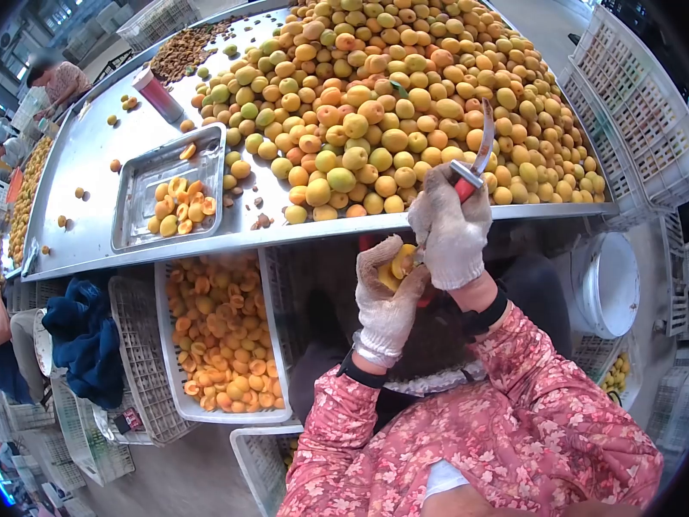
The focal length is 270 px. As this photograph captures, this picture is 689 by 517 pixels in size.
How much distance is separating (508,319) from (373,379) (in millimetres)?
181

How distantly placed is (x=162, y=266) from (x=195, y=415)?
0.43 m

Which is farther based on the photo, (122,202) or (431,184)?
(122,202)

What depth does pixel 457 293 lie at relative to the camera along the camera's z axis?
0.867 ft

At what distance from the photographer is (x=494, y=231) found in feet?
2.72

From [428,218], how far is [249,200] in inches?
14.90

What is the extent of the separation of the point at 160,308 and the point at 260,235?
43.6cm

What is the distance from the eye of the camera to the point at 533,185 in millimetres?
430

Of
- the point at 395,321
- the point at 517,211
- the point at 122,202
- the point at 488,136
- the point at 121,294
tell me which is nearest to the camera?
the point at 488,136

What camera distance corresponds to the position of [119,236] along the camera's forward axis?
1.572ft

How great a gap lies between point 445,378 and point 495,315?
418mm

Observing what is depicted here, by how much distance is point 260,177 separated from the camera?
530 mm

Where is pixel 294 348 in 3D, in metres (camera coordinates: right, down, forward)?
(-0.135, 0.247, 0.688)

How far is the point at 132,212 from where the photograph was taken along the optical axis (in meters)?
0.50

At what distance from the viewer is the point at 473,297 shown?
9.97 inches

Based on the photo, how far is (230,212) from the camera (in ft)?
1.67

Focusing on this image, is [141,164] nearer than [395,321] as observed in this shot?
No

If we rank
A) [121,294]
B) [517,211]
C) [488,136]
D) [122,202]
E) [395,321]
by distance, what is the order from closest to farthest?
1. [488,136]
2. [395,321]
3. [517,211]
4. [122,202]
5. [121,294]

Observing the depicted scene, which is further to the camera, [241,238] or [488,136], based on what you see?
[241,238]

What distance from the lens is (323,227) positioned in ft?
1.38

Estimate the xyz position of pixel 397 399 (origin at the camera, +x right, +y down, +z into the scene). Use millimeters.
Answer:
(108, 279, 465)

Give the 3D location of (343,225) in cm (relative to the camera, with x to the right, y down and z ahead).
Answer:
(-0.2, -5.2, 41.6)

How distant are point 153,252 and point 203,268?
0.22 m
